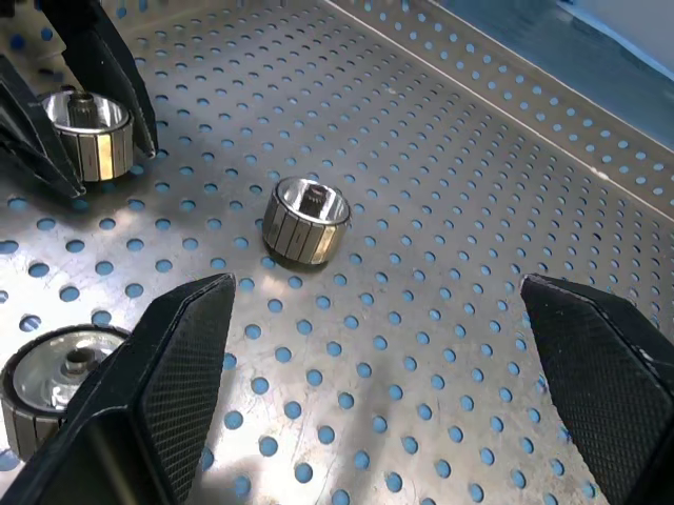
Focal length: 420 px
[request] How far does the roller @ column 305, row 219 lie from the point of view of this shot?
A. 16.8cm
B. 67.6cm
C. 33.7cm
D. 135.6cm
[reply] A
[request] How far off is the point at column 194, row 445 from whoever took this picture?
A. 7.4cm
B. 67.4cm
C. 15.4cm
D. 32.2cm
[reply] A
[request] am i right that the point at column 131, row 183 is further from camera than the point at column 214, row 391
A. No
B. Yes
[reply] B
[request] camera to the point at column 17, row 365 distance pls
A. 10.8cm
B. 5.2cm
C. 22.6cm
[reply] A
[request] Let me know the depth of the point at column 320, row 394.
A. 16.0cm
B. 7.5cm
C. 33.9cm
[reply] A
